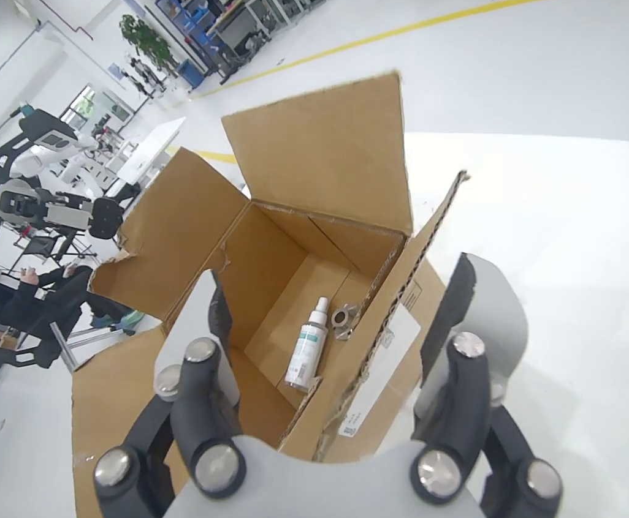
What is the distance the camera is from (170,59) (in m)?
5.401

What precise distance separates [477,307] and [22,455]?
379.3 centimetres

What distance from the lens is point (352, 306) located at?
432mm

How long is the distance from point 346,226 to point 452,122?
1.409m

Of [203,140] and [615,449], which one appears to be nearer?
[615,449]

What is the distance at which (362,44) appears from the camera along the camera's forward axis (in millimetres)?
2546

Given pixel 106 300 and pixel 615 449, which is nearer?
pixel 615 449

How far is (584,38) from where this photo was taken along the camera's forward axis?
1.154 m

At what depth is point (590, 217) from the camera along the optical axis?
0.992ft

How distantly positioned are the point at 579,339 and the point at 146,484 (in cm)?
35.2

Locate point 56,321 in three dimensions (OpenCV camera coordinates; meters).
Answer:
(-1.632, 0.391, 1.871)

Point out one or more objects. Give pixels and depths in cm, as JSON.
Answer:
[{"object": "spray bottle", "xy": [306, 346], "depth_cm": 41.2}]

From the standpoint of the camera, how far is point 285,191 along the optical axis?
38.3cm

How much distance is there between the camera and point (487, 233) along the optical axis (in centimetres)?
37.4

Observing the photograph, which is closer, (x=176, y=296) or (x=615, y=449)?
(x=615, y=449)

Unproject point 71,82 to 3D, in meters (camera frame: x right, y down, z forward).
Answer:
(-4.767, -3.446, 5.800)

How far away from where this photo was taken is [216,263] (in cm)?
46.3

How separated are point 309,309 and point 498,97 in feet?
4.758
